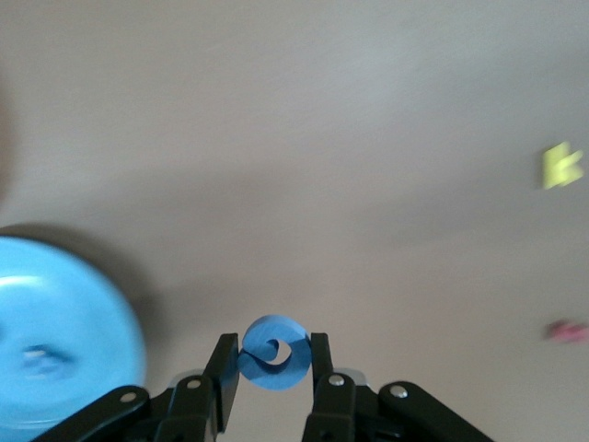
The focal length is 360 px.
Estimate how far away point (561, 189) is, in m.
0.31
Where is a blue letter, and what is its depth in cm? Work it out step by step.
Position in the image: (271, 352)
Edges: (268, 388), (285, 316)
Apparent span = √((285 − 268)² + (388 − 316)²) = 74 px
Actual span ≈ 3.2 cm
Distance = focal length × actual span / apparent span = 360 × 3.2 / 74 = 15.6 cm
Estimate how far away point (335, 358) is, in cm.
33.2
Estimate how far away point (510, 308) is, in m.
0.34
